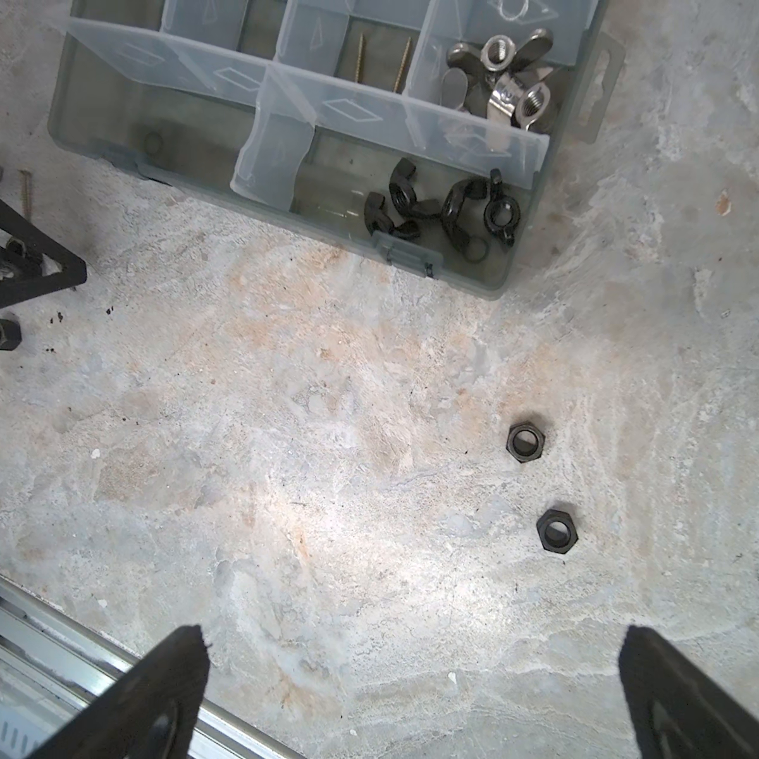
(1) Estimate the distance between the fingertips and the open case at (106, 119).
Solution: 0.369 m
